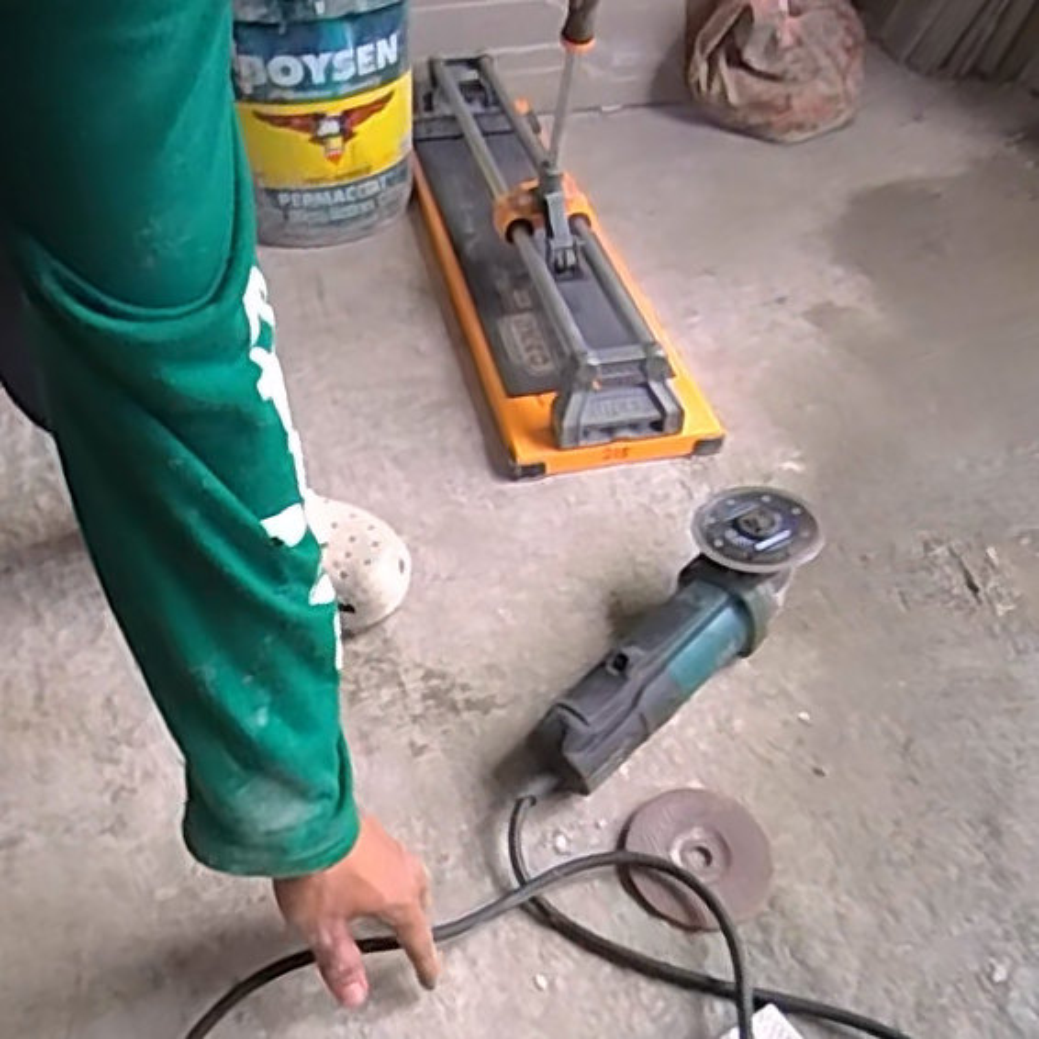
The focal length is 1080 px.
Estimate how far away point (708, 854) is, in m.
0.722
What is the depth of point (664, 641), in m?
0.763
